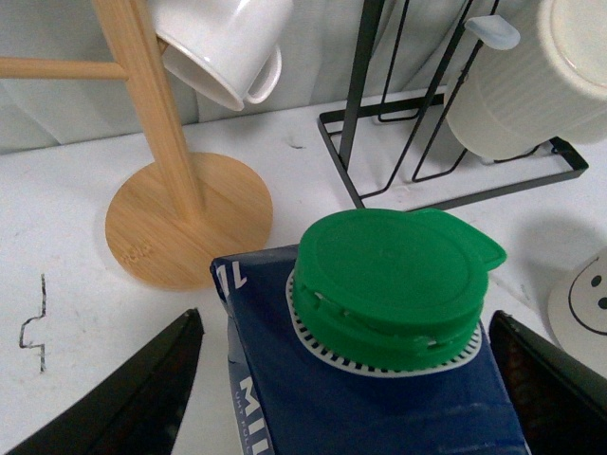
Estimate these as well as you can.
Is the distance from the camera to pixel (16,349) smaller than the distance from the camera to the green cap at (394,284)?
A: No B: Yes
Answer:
A
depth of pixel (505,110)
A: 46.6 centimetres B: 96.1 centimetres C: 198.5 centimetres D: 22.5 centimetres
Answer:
D
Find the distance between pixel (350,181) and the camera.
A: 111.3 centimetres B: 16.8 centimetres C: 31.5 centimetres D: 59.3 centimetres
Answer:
C
